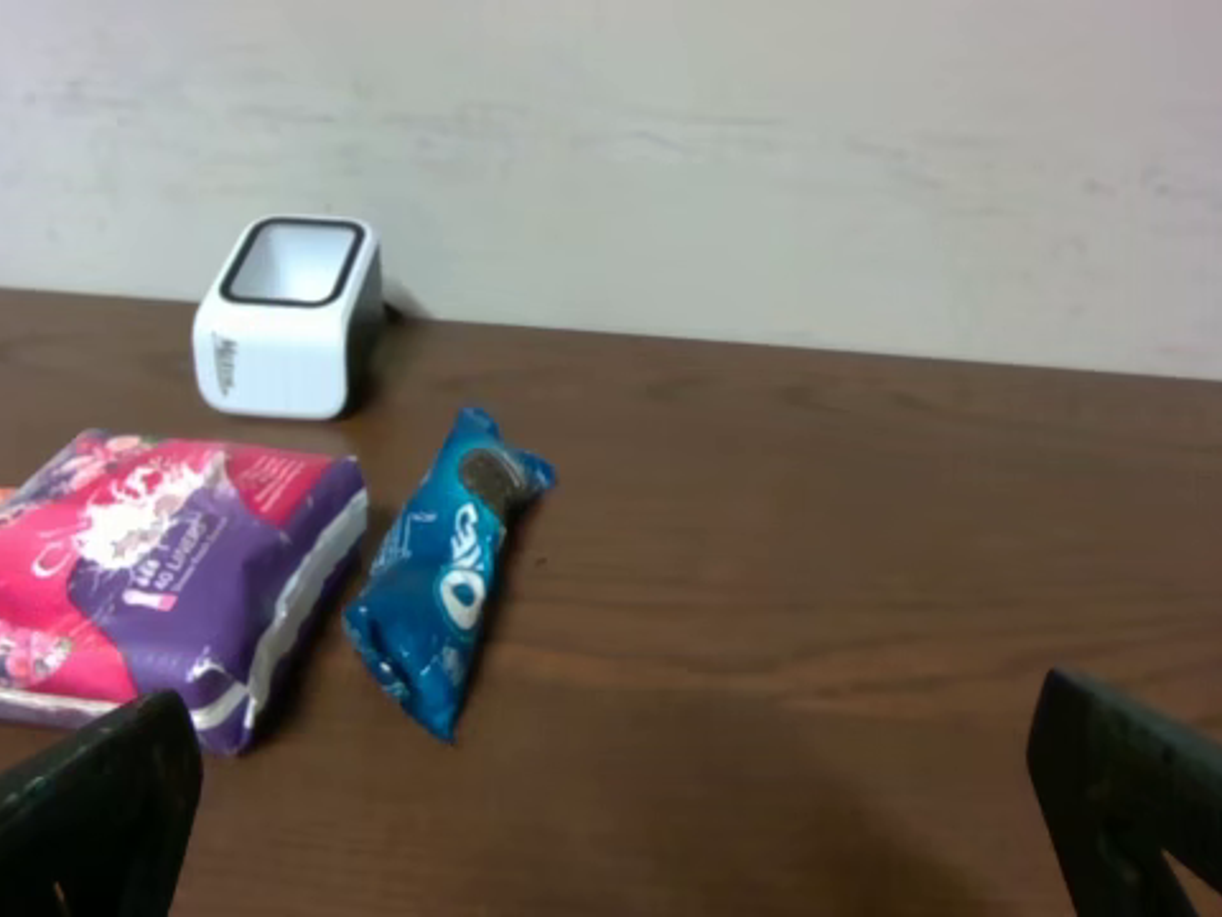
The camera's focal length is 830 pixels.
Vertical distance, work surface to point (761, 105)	161 mm.
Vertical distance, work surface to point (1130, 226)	104 mm.
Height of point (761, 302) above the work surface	31 mm.
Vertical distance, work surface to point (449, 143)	125 mm.
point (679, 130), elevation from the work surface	143 mm.
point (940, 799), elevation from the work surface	0 mm.
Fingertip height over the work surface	164 mm.
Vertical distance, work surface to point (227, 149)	112 mm.
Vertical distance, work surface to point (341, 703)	0 mm.
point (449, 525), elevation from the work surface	29 mm.
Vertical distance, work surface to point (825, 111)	160 mm.
